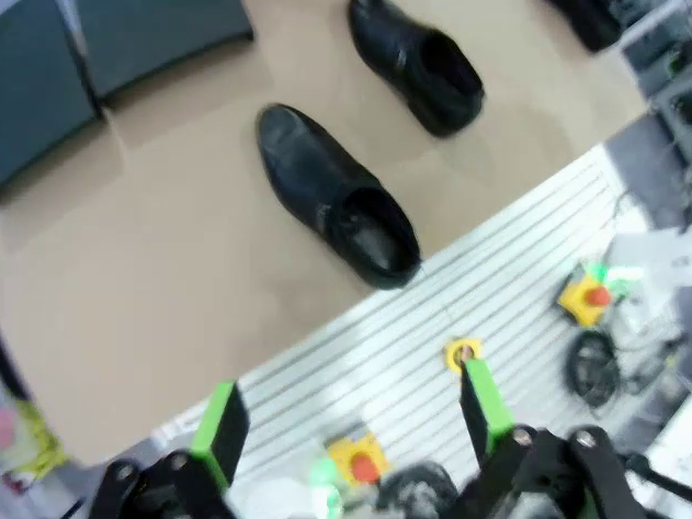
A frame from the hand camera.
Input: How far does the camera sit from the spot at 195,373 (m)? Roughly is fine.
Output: ~0.45 metres.
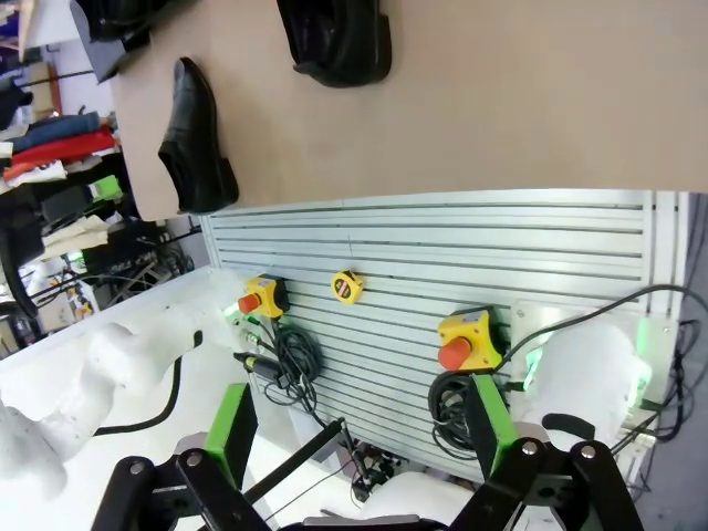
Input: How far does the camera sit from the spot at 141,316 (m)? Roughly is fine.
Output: ~1.80 metres.
